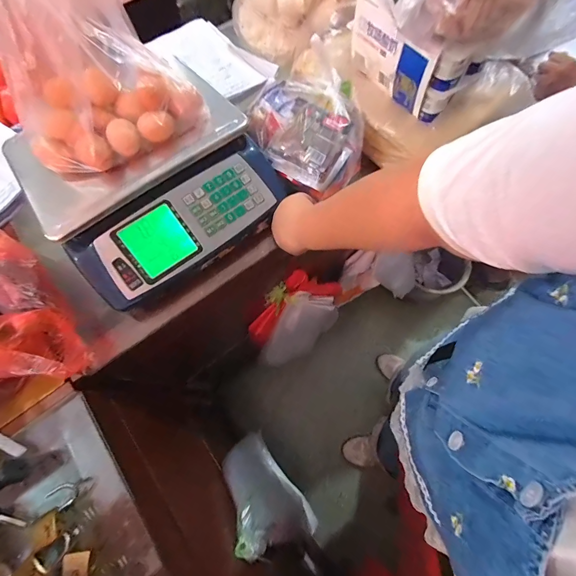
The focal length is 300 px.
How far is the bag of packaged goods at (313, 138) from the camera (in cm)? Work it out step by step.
Opposite edges: (319, 82), (319, 199)
Physical size ~ 21.0 cm
Apparent size = 199 - 82 = 117 px
Distance from the camera = focal length * physical size / apparent size = 300 * 21.0 / 117 = 53.8 cm
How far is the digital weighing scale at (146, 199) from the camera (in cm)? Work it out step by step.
Opposite edges: (38, 224), (246, 116)
Physical size ~ 38.1 cm
Apparent size = sqrt((246 - 38)**2 + (224 - 116)**2) = 234 px
Distance from the camera = focal length * physical size / apparent size = 300 * 38.1 / 234 = 48.8 cm
